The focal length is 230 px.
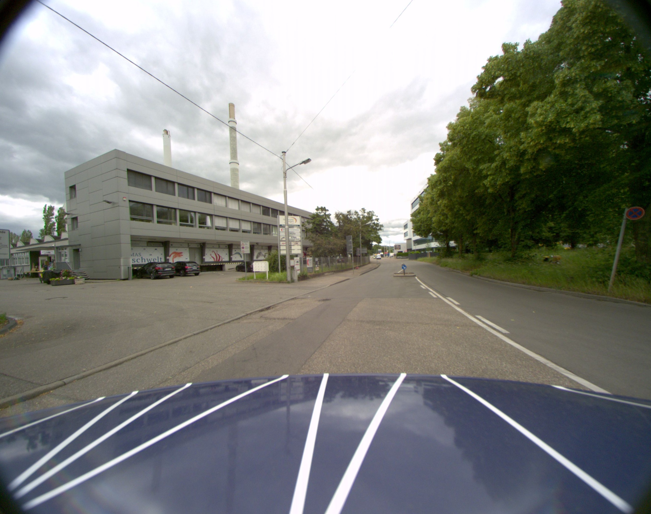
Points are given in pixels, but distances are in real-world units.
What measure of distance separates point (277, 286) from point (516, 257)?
16.4 metres

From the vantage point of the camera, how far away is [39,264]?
37983mm

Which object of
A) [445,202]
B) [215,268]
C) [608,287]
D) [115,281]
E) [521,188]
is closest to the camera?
[608,287]

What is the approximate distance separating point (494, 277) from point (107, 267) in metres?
34.1

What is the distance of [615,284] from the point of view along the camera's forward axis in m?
8.01

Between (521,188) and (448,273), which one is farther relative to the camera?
(448,273)

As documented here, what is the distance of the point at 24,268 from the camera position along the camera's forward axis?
39424 mm

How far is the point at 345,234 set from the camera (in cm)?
4026

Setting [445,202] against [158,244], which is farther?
[158,244]

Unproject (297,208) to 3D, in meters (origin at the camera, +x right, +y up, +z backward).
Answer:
(-6.40, 11.27, -50.10)

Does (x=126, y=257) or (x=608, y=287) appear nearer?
(x=608, y=287)

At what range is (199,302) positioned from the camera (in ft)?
34.2

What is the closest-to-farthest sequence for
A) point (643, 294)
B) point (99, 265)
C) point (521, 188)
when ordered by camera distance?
point (643, 294) → point (521, 188) → point (99, 265)

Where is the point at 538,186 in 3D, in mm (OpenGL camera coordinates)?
(10913, 3749, -11764)

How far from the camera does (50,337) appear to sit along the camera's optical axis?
5.85 metres

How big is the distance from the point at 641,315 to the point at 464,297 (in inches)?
174

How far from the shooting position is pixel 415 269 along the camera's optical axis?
32.3m

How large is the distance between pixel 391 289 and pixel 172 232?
83.9 feet

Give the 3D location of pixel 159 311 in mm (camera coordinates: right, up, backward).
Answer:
(-6448, -1993, -8829)

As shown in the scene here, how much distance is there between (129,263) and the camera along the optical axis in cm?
2241

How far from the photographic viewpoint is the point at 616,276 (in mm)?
8365

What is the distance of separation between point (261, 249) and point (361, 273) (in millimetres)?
22957

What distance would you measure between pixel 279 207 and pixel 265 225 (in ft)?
14.9
